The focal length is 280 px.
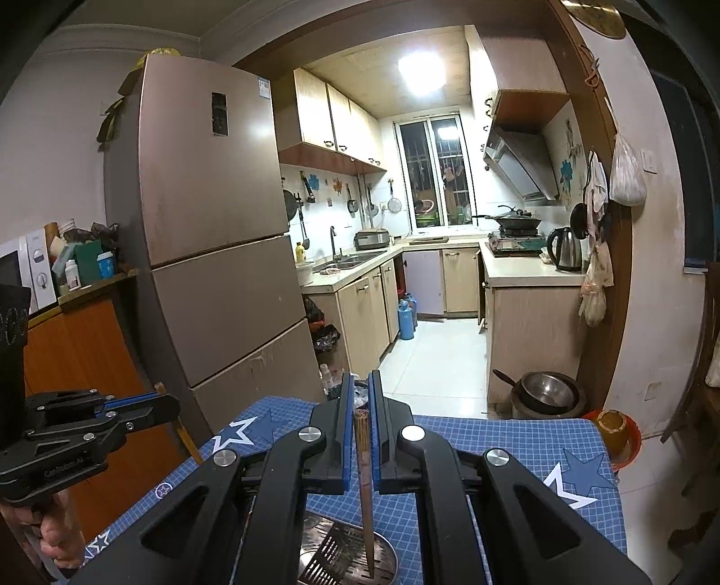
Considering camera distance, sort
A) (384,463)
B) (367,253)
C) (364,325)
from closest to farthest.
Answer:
(384,463) < (364,325) < (367,253)

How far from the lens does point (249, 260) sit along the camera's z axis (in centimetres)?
85.2

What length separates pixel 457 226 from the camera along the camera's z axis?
298.4 centimetres

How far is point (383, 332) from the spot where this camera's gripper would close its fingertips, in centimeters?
207.6

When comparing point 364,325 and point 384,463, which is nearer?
point 384,463

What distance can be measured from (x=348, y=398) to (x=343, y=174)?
304.3 centimetres

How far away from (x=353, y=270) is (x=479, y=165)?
2.073 m

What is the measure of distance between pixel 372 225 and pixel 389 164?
0.768 metres

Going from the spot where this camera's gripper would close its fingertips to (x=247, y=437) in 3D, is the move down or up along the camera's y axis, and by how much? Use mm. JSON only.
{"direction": "down", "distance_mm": 246}

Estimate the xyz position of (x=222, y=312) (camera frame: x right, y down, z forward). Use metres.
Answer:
(-0.412, 0.016, 0.763)

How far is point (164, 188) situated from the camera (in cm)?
55.9

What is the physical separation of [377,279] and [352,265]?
0.727 ft

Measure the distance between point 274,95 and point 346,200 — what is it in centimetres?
153.6

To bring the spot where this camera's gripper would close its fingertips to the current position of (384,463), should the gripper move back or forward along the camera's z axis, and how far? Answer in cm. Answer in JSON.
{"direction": "back", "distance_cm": 5.8}

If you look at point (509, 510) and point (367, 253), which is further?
point (367, 253)

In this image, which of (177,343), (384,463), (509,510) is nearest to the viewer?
(509,510)

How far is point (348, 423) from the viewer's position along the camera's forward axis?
88mm

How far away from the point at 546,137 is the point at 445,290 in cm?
179.0

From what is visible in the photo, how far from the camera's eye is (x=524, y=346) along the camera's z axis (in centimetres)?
118.3

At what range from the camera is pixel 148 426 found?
11.7 centimetres

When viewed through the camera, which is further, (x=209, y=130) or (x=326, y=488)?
(x=209, y=130)

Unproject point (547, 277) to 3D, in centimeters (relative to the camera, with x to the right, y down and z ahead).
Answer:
(85.3, -13.0, 104.5)

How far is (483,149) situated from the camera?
2.075 metres

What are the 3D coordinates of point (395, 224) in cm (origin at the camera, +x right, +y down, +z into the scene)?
(42.3, -95.9, 314.4)

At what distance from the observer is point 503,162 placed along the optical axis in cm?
178.7

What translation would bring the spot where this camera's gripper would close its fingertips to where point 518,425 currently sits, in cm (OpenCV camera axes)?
(29.5, 18.5, 29.2)

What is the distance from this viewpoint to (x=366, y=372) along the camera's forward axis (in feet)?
6.185
